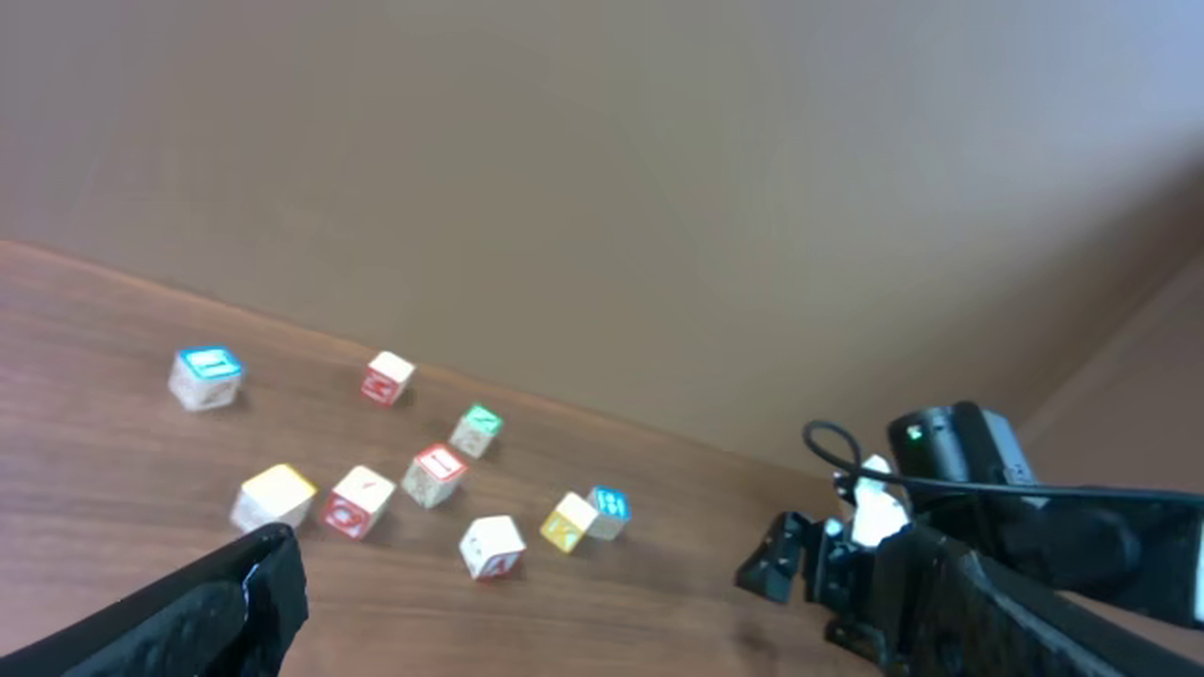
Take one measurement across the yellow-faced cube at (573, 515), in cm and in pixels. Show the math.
Actual size ≈ 4.2 cm
Opposite edges: (554, 543), (584, 500)
Size in pixels = √((584 - 554)² + (543 - 500)²) = 52 px
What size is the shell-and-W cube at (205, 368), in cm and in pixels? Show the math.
Actual size ≈ 4.4 cm
Opposite edges: (205, 346), (205, 409)
Size in pixels = 409 - 346 = 63 px
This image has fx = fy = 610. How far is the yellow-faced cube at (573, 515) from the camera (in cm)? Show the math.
Depth = focal length × actual size / size in pixels = 610 × 4.2 / 52 = 49.3 cm
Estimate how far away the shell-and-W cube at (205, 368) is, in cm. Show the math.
Depth = focal length × actual size / size in pixels = 610 × 4.4 / 63 = 42.6 cm
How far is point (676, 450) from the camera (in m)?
0.740
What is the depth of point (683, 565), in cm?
56.6
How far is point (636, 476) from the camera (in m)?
0.647
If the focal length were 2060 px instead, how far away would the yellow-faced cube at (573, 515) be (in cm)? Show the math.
Depth = focal length × actual size / size in pixels = 2060 × 4.2 / 52 = 166.4 cm
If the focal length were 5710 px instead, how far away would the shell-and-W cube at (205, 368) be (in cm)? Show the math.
Depth = focal length × actual size / size in pixels = 5710 × 4.4 / 63 = 398.8 cm
